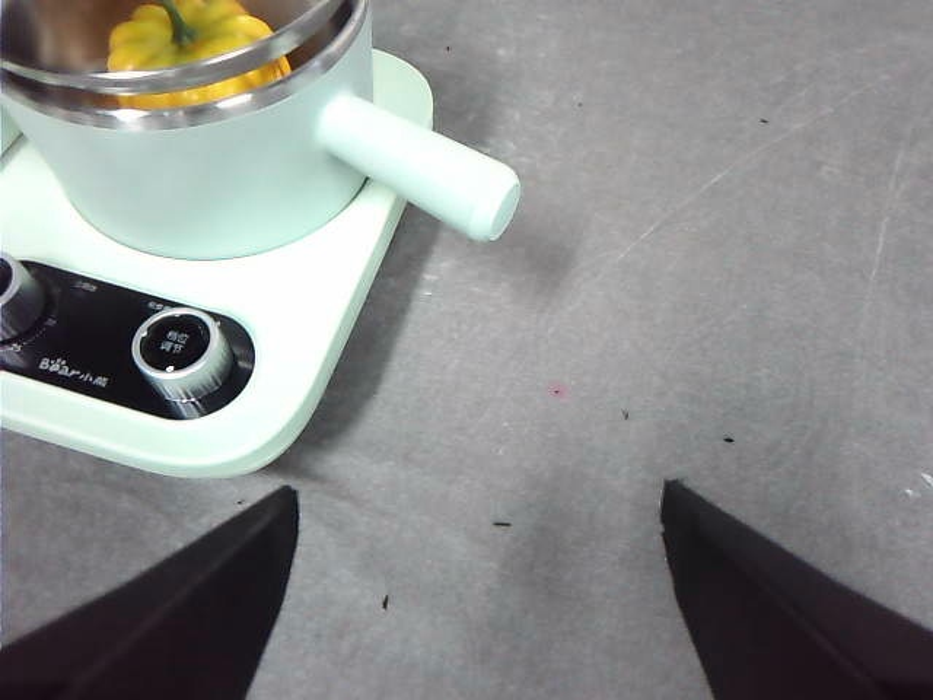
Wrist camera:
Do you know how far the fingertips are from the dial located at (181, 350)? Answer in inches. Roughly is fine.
7
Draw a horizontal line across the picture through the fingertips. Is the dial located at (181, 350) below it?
no
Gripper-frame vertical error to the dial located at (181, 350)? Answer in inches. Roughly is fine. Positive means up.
-1
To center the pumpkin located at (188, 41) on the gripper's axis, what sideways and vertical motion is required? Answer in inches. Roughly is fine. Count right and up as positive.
(-5, 4)
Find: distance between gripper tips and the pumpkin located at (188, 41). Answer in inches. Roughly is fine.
11
